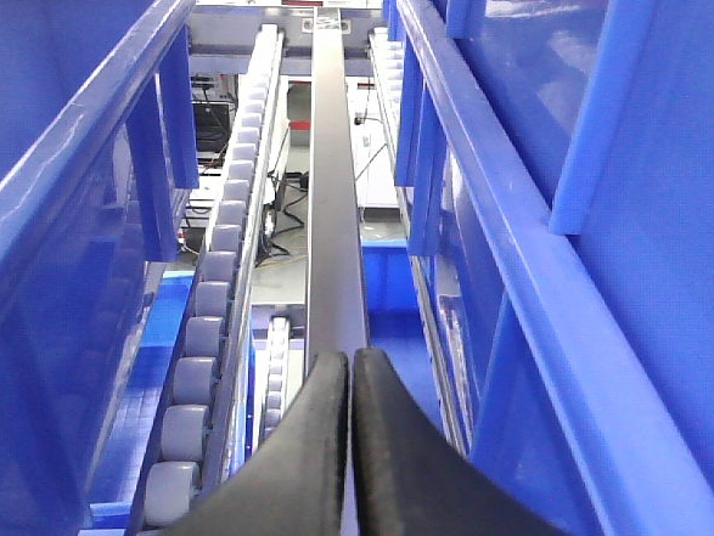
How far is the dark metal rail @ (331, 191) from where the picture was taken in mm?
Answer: 506 mm
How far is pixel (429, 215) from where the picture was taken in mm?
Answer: 422 mm
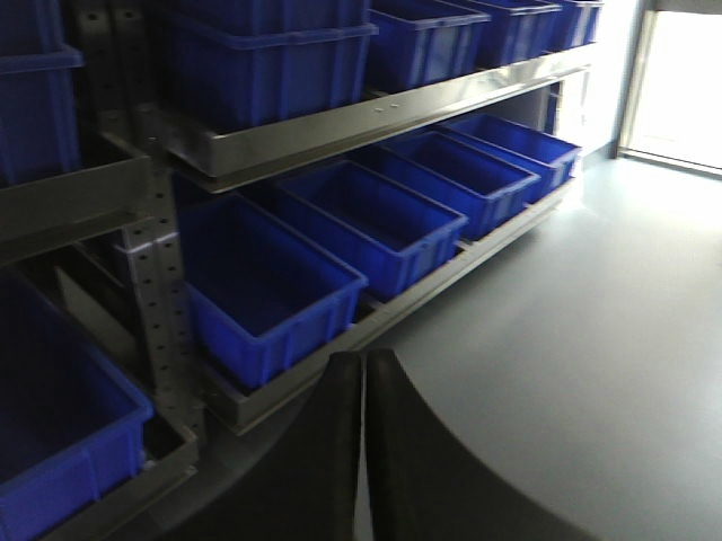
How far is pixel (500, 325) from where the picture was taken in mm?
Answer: 1782 mm
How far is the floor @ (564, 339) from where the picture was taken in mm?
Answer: 1789 mm
